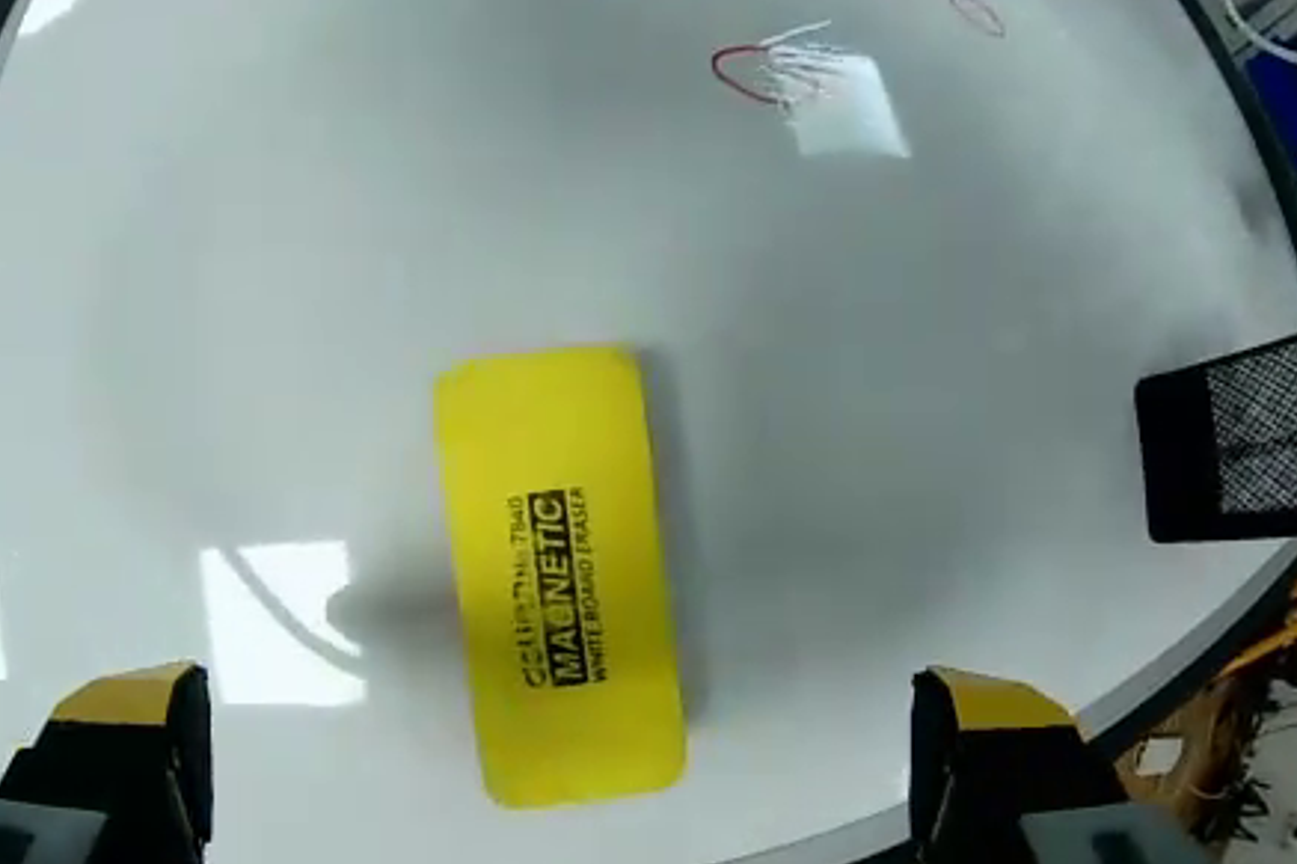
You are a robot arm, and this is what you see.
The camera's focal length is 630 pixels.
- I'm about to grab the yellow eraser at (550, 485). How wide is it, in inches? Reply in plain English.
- The yellow eraser at (550, 485) has a width of 1.8 in.
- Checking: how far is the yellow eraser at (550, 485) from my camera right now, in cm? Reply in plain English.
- Along the camera's viewing axis, the yellow eraser at (550, 485) is 14.1 cm out.
